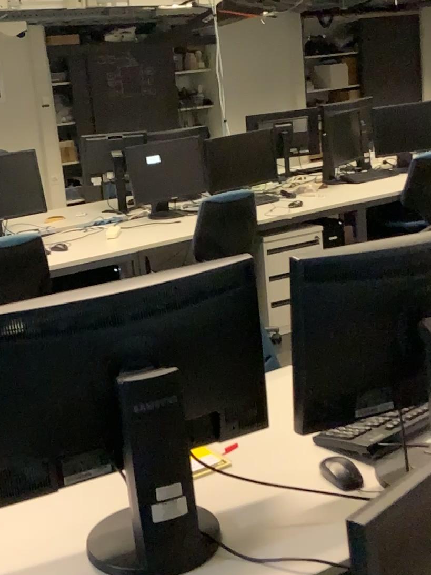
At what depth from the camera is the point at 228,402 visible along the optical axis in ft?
5.34

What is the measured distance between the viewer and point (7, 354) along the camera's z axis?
1.40m

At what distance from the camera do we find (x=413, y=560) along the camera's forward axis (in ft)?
2.98

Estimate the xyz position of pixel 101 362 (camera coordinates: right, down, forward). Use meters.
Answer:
(-0.20, 0.13, 1.47)

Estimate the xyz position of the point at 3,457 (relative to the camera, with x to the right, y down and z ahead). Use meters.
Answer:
(-0.37, 0.29, 1.46)

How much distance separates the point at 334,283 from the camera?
1.57m

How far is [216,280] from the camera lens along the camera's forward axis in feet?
5.14

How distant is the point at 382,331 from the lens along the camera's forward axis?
163 centimetres

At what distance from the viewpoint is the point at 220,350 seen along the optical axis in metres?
1.58

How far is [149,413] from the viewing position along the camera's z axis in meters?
1.42

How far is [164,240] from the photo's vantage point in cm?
463
